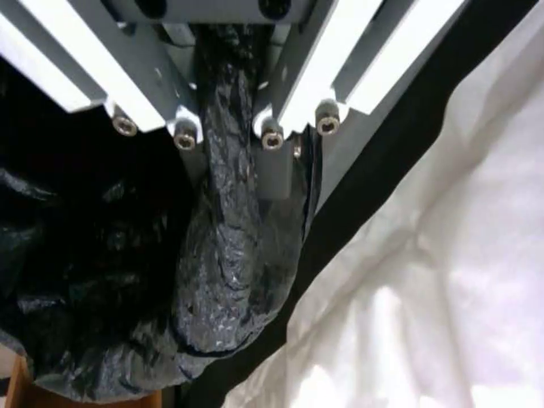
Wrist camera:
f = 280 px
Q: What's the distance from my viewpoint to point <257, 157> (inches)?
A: 4.1
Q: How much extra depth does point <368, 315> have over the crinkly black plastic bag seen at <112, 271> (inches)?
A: 4.0
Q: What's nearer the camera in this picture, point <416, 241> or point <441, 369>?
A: point <441, 369>
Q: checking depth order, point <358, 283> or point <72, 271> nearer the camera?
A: point <72, 271>
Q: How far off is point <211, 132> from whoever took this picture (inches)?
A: 3.6
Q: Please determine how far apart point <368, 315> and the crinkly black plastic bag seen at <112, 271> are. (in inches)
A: 8.8
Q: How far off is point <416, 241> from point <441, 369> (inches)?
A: 3.2
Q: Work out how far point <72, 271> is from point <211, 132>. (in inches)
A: 5.3
